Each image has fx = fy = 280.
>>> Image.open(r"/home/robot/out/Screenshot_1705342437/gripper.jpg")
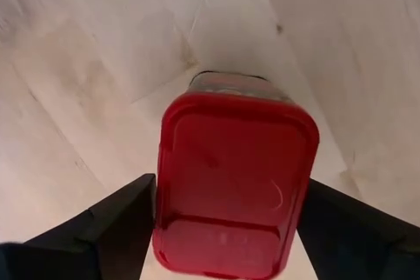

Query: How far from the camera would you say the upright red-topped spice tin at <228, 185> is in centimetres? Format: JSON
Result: {"answer_cm": 8.8}
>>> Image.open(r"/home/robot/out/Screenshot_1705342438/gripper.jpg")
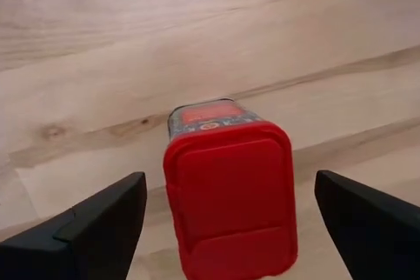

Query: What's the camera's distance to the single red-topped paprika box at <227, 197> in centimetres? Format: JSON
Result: {"answer_cm": 10.4}
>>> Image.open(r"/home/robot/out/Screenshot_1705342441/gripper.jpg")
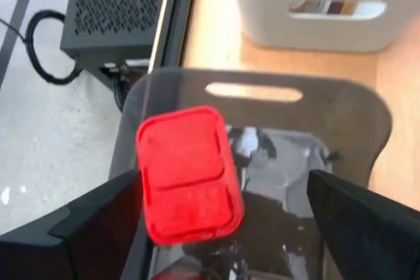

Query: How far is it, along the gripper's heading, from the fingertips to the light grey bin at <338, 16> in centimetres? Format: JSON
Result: {"answer_cm": 10.8}
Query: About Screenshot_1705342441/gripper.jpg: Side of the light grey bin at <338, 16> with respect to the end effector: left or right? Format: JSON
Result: {"answer": "right"}
